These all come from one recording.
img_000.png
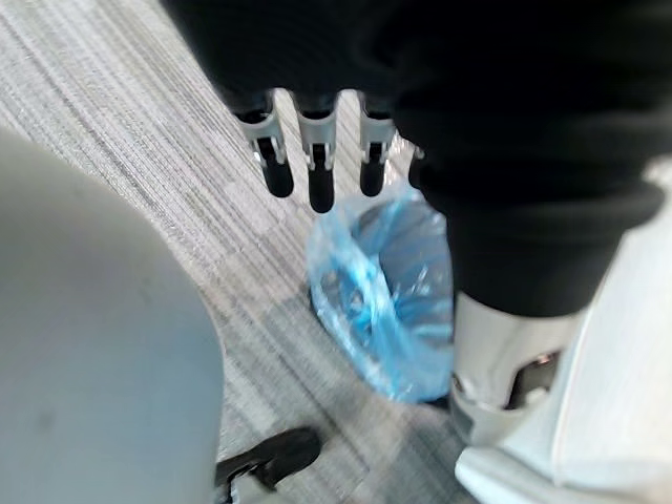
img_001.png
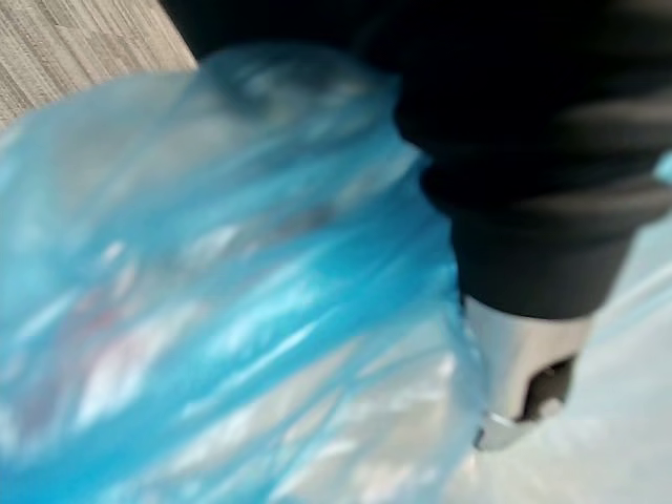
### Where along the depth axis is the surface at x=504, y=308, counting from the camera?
about 148 millimeters

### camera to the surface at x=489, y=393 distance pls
about 175 millimeters

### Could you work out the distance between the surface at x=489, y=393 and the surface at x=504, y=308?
about 58 millimeters

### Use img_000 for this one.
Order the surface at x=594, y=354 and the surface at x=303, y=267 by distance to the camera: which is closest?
the surface at x=594, y=354

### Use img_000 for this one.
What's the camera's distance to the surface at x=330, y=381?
about 583 millimeters

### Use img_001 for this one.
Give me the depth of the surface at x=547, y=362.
about 159 millimeters

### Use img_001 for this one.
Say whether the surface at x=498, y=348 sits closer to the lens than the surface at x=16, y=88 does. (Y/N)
Y

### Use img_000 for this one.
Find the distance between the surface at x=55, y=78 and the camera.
about 531 millimeters

